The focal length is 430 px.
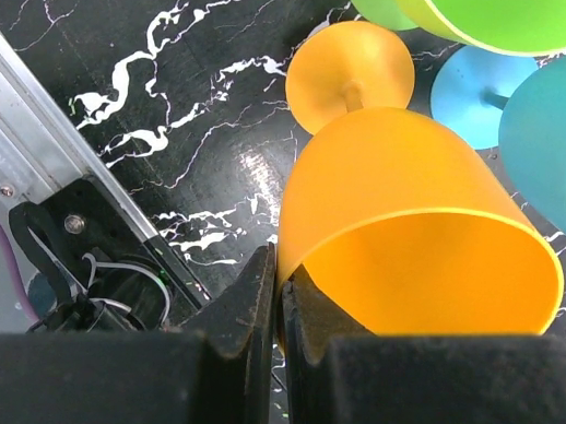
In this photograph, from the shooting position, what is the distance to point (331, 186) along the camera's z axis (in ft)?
0.396

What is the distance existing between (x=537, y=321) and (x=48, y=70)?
0.314 meters

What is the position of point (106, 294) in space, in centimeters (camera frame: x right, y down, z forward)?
(-12.2, 5.7, 29.6)

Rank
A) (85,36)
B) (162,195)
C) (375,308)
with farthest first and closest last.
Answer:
1. (162,195)
2. (85,36)
3. (375,308)

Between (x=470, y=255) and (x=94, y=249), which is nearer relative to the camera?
(x=470, y=255)

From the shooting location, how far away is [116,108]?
0.979 feet

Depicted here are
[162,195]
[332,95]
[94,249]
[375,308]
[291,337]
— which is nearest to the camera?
[291,337]

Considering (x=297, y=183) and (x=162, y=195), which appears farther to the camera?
(x=162, y=195)

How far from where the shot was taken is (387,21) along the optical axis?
26.8 cm

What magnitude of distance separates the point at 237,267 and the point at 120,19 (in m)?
0.197

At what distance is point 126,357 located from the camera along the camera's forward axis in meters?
0.033

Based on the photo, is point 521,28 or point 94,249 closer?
point 521,28

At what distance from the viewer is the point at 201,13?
0.273 metres

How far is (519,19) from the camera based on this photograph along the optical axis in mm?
152

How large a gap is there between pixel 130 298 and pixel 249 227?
0.100 m

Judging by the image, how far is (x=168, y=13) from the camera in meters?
0.273

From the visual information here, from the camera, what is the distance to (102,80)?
0.953 feet

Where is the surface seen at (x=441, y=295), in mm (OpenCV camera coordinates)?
(58, 30, 155)

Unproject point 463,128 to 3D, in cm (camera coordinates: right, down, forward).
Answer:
(12.6, -5.8, 29.6)

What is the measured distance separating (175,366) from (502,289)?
133 millimetres

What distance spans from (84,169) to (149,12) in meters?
0.124

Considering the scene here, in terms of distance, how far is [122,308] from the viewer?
0.272m

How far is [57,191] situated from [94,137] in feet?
0.185
